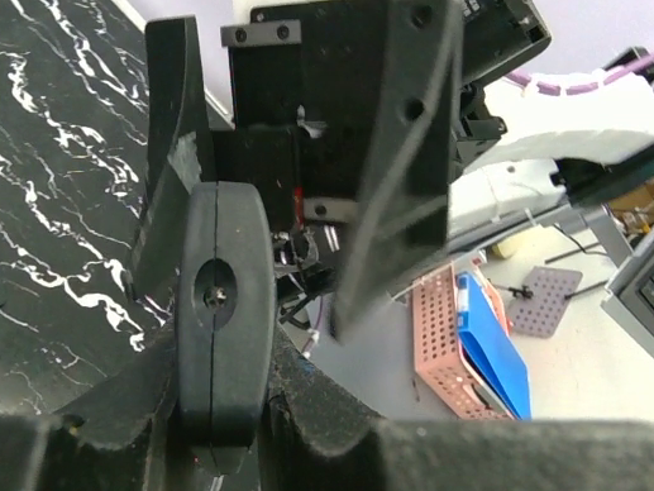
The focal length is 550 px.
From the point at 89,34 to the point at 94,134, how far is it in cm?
14.6

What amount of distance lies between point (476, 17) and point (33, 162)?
0.383 meters

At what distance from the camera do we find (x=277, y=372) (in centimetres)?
9.7

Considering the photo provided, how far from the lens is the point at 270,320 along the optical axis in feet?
0.264

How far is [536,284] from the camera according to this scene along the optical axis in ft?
10.528

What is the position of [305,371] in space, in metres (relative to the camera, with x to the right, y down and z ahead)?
(-0.004, 0.022, 0.098)

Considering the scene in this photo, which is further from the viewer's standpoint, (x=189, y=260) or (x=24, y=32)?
(x=24, y=32)

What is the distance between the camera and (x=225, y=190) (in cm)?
8.4

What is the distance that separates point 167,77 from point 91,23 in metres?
0.470

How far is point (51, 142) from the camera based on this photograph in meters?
0.482

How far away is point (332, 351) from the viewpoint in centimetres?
72.9

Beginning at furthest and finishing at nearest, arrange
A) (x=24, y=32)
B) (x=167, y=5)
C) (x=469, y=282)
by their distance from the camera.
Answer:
(x=469, y=282)
(x=167, y=5)
(x=24, y=32)

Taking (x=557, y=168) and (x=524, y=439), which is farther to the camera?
(x=557, y=168)

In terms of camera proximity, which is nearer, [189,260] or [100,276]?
[189,260]

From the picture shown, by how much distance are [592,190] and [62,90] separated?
1.684 ft

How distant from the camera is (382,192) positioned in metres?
0.189

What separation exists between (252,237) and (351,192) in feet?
0.562

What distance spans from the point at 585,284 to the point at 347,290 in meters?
3.169

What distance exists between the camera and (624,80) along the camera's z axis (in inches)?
18.52

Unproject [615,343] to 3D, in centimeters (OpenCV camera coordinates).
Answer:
(130.5, 45.3, 275.5)

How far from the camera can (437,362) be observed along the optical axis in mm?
871

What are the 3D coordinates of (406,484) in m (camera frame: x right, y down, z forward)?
(0.006, 0.017, 0.041)

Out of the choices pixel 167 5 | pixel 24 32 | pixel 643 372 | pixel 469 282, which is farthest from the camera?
pixel 643 372
